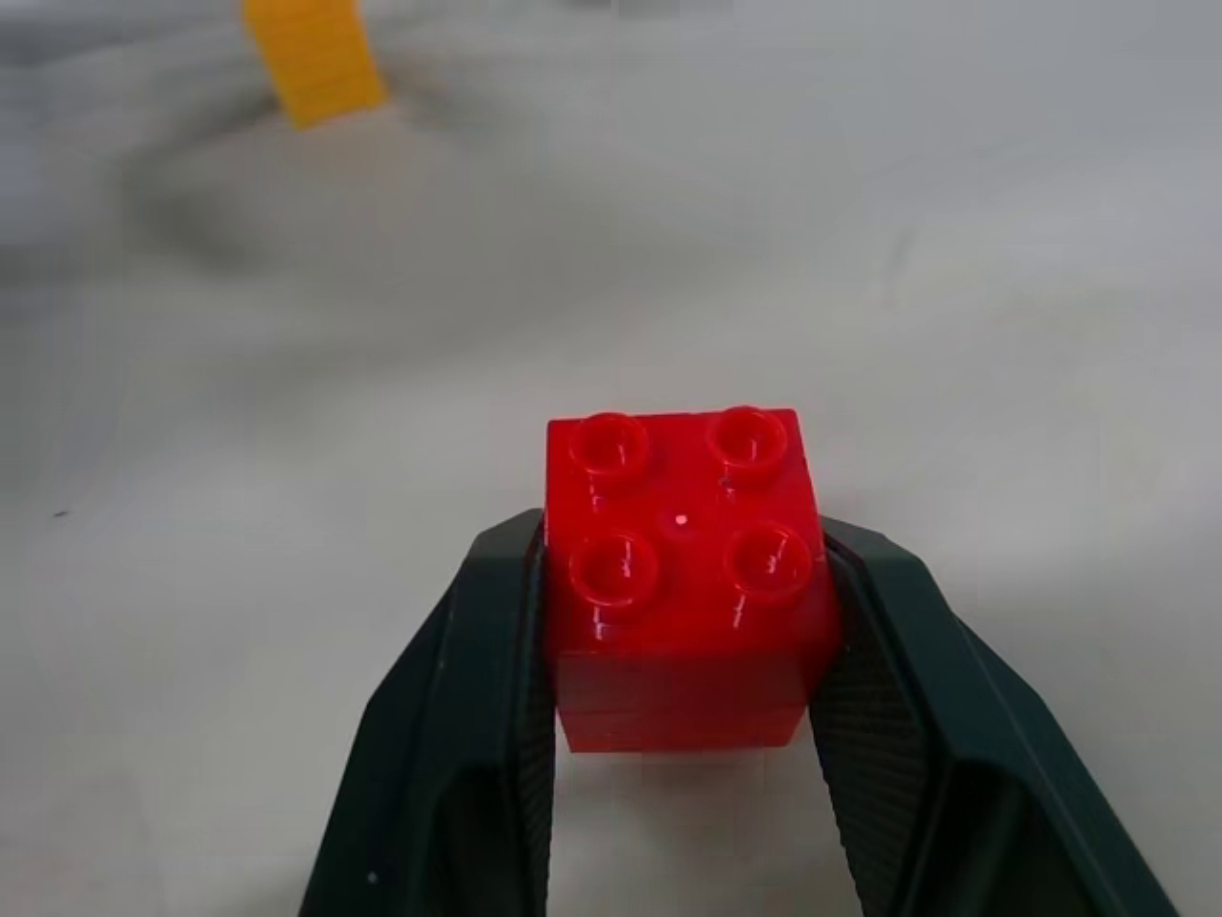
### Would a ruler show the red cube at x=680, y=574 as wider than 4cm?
no

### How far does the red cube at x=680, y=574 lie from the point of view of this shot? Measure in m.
0.077

